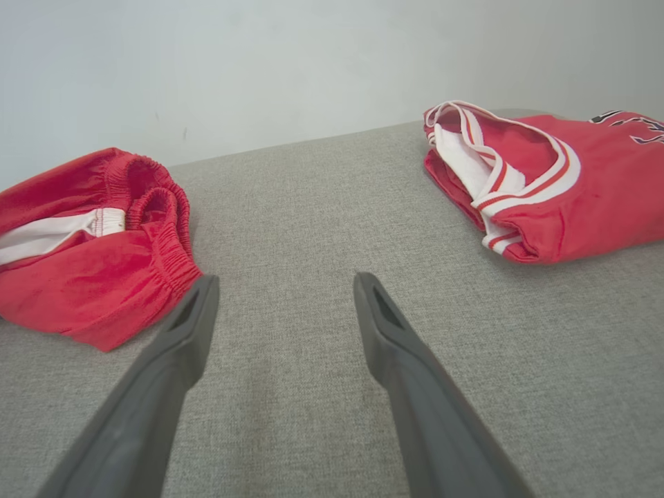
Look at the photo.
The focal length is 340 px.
the point at x=224, y=376 distance from lens:
154 millimeters
the point at x=413, y=357 depth from viewpoint:
78 millimeters
depth offset the point at x=478, y=212 relative to the point at x=579, y=342:
64 millimeters
depth reading for the point at x=204, y=211:
272 millimeters
distance from camera to the point at x=637, y=131:
262 millimeters
sensor-to-point at x=143, y=440 distance:
55 millimeters
the point at x=143, y=440–the point at x=478, y=212 distance:
216 millimeters
